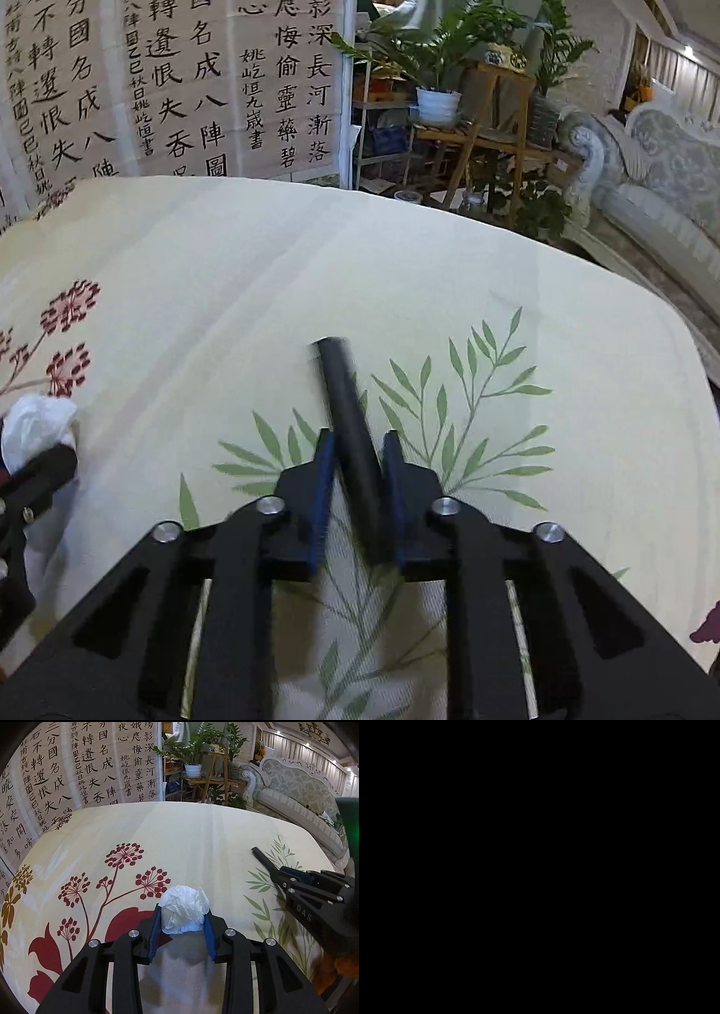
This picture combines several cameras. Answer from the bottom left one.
Do you know how wide the crumpled tissue at x=184, y=909 is in millimetres? No need to be exact. Write numbers in words. thirty-seven millimetres
From the camera's point of view, is the counter at x=179, y=839 or the crumpled tissue at x=184, y=909 farther away? the counter
Camera-to-tablecloth at x=191, y=839 range in millimetres? No need to be exact. Write numbers in words. two hundred three millimetres
